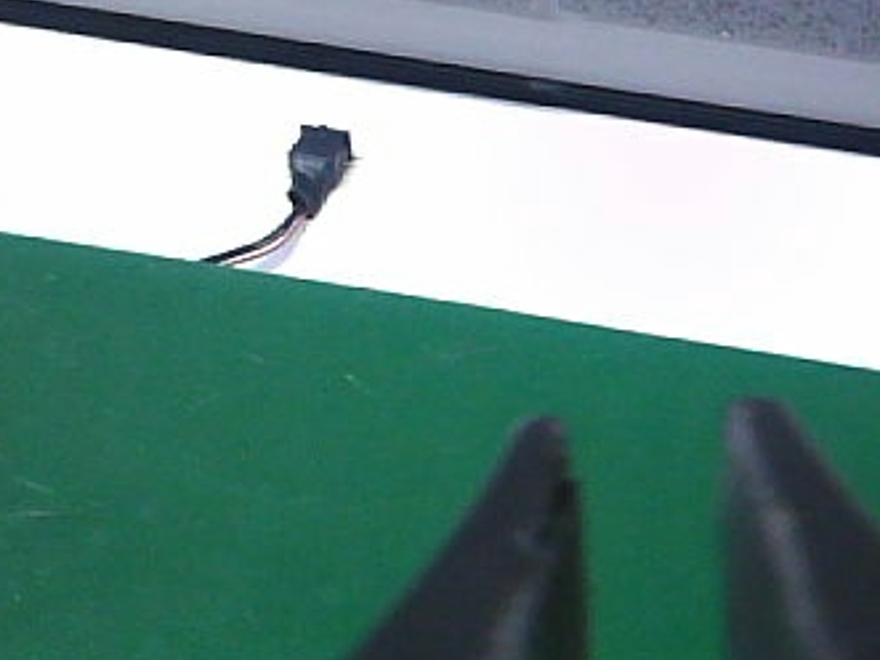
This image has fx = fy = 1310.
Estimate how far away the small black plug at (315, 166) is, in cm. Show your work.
Physical span ≈ 3.5 cm
Edges: (296, 205), (334, 129)
Span in pixels = √((334 - 296)² + (205 - 129)²) = 85 px
Distance from the camera = focal length · physical span / span in pixels = 1310 · 3.5 / 85 = 53.9 cm
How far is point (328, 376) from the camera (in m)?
0.365
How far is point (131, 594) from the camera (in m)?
0.315
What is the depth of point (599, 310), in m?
0.481
